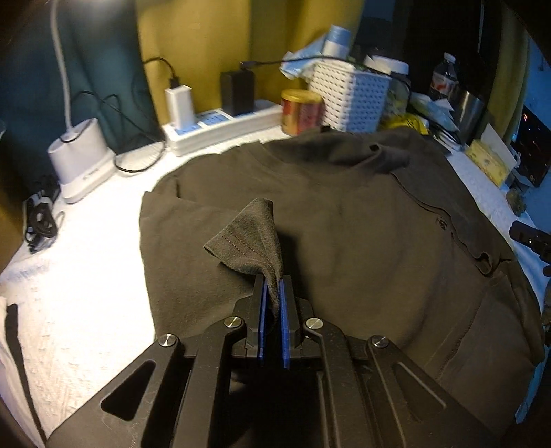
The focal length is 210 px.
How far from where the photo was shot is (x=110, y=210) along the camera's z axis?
0.179 m

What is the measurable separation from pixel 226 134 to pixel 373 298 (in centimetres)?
25.8

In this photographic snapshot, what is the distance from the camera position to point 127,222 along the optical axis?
0.172m

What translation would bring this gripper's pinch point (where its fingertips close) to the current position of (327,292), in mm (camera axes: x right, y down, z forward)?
(38, 12, 13)

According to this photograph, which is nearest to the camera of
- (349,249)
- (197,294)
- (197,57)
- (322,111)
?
(197,294)

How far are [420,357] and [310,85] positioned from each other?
14.15 inches

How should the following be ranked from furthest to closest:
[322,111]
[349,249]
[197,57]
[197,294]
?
[322,111] > [197,57] > [349,249] > [197,294]

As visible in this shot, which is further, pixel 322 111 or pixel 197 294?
pixel 322 111

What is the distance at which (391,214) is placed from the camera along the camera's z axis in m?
0.193

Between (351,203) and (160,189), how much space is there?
19.5cm

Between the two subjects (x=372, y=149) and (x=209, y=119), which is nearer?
(x=372, y=149)

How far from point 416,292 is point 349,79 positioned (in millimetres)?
248

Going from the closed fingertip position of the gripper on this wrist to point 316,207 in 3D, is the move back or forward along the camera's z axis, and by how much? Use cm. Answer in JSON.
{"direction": "forward", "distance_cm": 6.1}

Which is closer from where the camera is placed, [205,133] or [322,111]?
[205,133]

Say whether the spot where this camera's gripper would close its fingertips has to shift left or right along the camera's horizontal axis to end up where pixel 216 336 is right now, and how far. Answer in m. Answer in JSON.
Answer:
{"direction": "left", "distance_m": 0.020}

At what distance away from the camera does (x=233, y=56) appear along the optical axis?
221 mm

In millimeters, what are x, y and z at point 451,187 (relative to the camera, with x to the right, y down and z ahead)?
(251, -57, 216)

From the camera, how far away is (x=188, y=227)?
0.528 feet

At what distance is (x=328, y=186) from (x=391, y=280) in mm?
111

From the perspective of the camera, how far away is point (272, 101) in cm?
32.0

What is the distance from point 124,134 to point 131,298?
0.262 m

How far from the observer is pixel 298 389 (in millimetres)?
95

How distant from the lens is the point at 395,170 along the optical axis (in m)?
0.235

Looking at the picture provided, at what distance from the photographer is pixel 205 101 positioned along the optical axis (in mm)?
263

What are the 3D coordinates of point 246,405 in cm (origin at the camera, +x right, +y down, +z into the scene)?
(-1.6, 10.0, 8.7)

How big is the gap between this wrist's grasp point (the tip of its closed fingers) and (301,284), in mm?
26

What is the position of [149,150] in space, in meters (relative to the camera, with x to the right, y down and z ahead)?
(-0.182, -0.112, 0.254)
